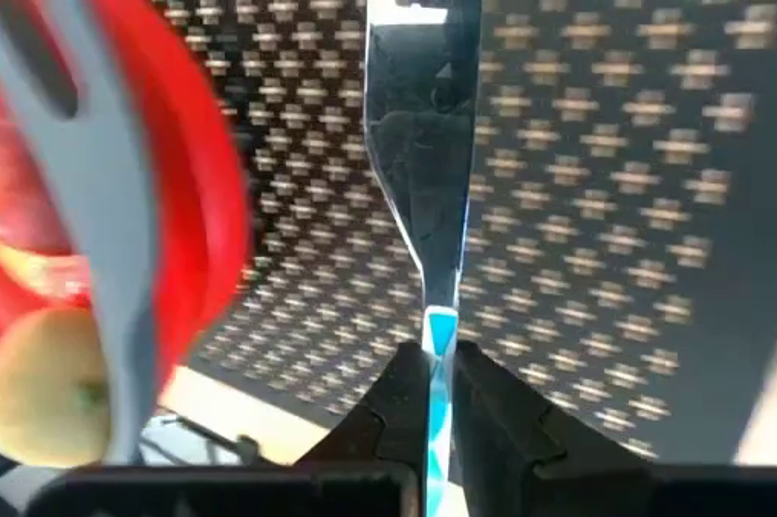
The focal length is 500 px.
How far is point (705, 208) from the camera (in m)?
0.111
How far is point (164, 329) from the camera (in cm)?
12.6
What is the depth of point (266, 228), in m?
0.190
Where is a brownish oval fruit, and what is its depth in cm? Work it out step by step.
Pixel: (35, 390)
Opposite edges: (35, 312), (35, 465)
Apparent size = 465 - 312 = 153 px
Real size: about 4.5 cm
Distance from the camera = focal length * real size / apparent size = 500 * 4.5 / 153 = 14.7 cm
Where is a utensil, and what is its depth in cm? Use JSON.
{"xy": [422, 39], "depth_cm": 9.0}
